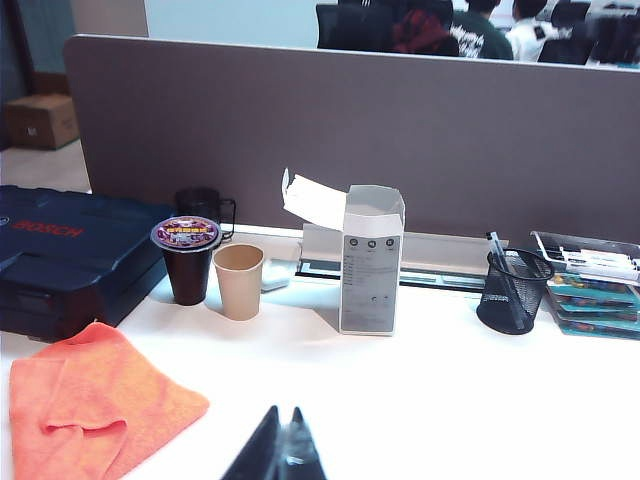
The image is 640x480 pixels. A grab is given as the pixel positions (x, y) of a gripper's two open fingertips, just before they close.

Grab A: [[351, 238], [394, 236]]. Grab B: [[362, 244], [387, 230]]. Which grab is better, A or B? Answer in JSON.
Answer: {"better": "B", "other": "too_narrow"}

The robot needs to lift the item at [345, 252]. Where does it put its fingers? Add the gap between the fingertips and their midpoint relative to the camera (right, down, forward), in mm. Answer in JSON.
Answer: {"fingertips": [[337, 232], [407, 238]], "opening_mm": 88, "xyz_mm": [55, -7, 573]}

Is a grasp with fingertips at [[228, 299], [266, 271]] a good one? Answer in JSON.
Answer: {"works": true}

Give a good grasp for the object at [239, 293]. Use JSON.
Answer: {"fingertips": [[208, 286], [270, 282]]}

